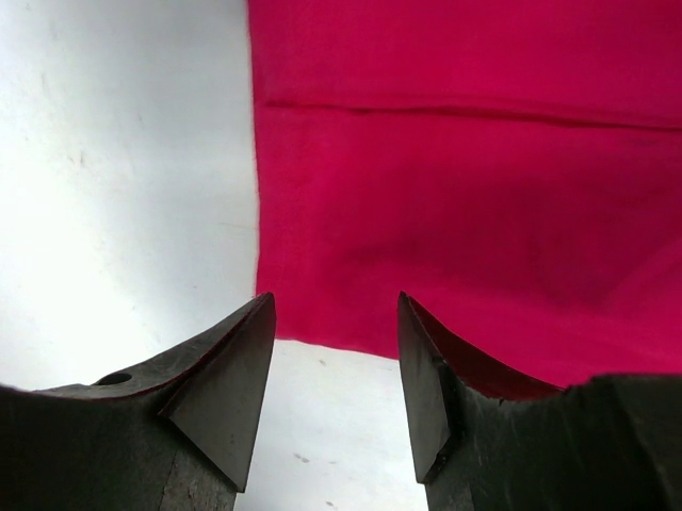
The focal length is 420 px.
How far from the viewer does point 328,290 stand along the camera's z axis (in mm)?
195

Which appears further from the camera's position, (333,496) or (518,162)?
(333,496)

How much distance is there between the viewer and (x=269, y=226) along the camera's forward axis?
192mm

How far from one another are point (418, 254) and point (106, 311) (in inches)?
8.19

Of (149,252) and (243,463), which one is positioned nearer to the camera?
(243,463)

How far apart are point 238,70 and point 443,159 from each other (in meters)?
0.088

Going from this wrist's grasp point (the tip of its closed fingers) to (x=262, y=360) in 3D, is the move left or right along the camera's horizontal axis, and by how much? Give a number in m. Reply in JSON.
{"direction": "left", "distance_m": 0.021}

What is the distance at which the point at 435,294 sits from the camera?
17.6 centimetres

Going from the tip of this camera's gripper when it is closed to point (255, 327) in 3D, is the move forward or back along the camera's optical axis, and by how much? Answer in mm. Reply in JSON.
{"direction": "back", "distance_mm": 30}

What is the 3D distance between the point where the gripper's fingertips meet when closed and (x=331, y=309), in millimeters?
51

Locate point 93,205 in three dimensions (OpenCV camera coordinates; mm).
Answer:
(-140, -26, 227)

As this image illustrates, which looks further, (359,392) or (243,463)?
(359,392)

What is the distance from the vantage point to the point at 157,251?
225 millimetres

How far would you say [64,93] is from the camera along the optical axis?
7.84 inches

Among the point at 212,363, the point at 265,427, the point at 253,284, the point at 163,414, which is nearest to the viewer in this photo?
the point at 163,414

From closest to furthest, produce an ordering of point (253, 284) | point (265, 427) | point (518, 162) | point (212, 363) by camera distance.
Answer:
point (212, 363) < point (518, 162) < point (253, 284) < point (265, 427)

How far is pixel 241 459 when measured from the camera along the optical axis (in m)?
0.106

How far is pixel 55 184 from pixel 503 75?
233 millimetres

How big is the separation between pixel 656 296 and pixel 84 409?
0.554 feet

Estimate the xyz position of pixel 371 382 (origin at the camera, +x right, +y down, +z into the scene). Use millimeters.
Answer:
(11, 66, 213)

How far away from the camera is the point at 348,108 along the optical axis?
0.155 m

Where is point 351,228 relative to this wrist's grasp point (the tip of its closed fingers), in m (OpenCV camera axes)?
(0.006, -0.029, 0.028)

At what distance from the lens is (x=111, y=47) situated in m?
0.180

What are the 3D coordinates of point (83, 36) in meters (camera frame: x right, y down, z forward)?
(-0.117, -0.095, 0.182)

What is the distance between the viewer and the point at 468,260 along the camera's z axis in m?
0.165

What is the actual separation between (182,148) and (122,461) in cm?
16.0

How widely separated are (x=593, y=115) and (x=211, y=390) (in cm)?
13.3
